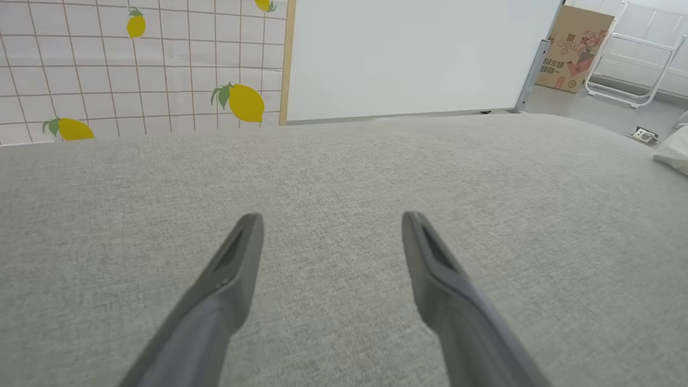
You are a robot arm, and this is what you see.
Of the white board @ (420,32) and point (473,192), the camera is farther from the white board @ (420,32).
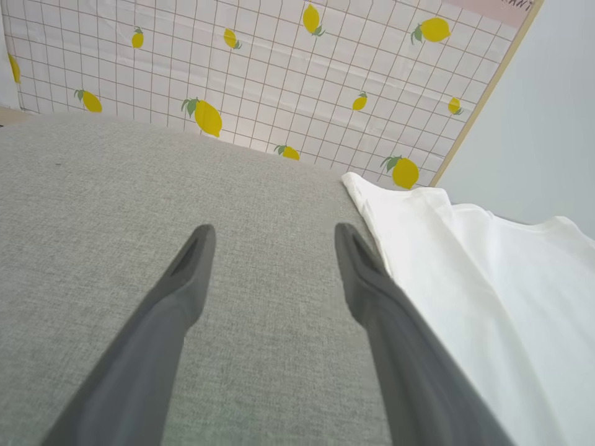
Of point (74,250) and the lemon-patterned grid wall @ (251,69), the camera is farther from the lemon-patterned grid wall @ (251,69).
